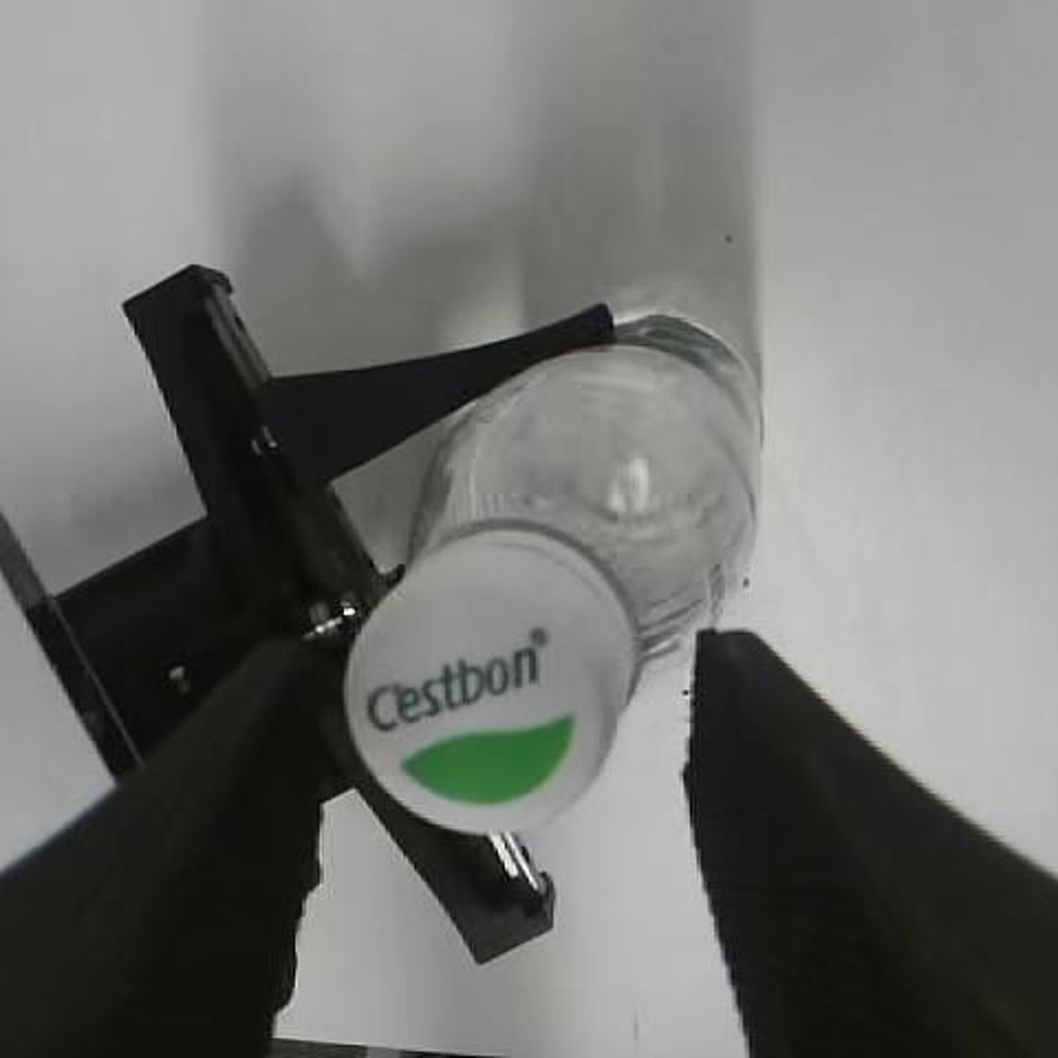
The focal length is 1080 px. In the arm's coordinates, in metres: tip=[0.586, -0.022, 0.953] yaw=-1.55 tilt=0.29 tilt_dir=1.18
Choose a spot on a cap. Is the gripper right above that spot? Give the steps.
Cap: at (494, 666)
Where the gripper would land: (517, 693)
Offset right in the picture ≈ -0.003 m
Offset up in the picture ≈ 0.003 m
Picture right, in the arm's axes = (cos(yaw), sin(yaw)) = (cos(-1.55), sin(-1.55)) = (0.021, -1.000)
Picture up, in the arm's axes = (-sin(yaw), cos(yaw)) = (1.000, 0.021)
Move = offset right × picture right + offset up × picture up = -0.003 × (0.021, -1.000) + 0.003 × (1.000, 0.021) = (0.003, 0.003) m
Goal = tip + move = (0.586, -0.022) + (0.003, 0.003) = (0.589, -0.019) m
Distance to move = √(0.003² + 0.003²) = 0.004 m
Lined up (within 0.02 m)? 0.004 < 0.02, so yes
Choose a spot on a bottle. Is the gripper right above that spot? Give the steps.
Bottle: at (587, 508)
Where the gripper would land: (517, 693)
Offset right in the picture ≈ 0.000 m
Offset up in the picture ≈ 0.010 m
Picture right, in the arm's axes = (cos(yaw), sin(yaw)) = (cos(-1.55), sin(-1.55)) = (0.021, -1.000)
Picture up, in the arm's axes = (-sin(yaw), cos(yaw)) = (1.000, 0.021)
Move = offset right × picture right + offset up × picture up = 0.000 × (0.021, -1.000) + 0.010 × (1.000, 0.021) = (0.010, 0.000) m
Goal = tip + move = (0.586, -0.022) + (0.010, 0.000) = (0.596, -0.022) m
Distance to move = √(0.010² + 0.000²) = 0.010 m
Lined up (within 0.02 m)? 0.010 < 0.02, so yes
